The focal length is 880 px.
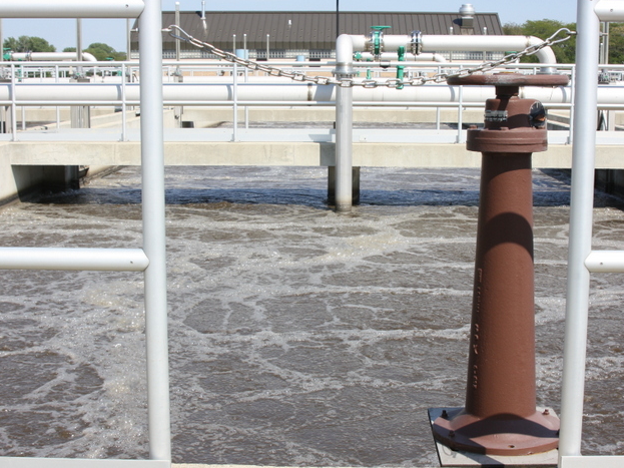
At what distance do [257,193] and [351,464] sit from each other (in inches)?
373

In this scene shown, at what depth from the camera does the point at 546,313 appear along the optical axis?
6.51 m

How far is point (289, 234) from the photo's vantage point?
386 inches

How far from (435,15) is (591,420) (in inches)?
2668

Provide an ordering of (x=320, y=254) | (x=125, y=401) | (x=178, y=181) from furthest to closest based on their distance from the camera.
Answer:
(x=178, y=181) > (x=320, y=254) > (x=125, y=401)

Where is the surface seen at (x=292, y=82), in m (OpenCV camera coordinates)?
(-0.30, -2.38, 13.83)

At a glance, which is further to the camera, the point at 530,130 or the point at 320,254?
the point at 320,254

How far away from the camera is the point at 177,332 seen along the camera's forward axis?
6034mm

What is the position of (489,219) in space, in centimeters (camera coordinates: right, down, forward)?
(58, -5, 284)

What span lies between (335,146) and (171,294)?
178 inches

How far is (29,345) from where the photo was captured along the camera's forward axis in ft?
18.8

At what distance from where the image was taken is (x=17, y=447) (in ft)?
13.3

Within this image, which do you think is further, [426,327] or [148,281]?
[426,327]

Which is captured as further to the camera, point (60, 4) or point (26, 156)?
point (26, 156)

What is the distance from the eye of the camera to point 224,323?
20.6ft

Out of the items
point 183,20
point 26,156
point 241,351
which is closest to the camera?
point 241,351

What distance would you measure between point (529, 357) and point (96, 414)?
244cm

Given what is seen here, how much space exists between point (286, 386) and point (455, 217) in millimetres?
6463

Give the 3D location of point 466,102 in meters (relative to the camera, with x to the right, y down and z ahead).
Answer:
(2.30, -1.95, 13.02)

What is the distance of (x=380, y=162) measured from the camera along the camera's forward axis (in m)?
11.1

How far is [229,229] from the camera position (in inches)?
398

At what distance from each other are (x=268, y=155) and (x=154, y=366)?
8.99 m

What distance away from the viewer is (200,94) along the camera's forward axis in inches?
473
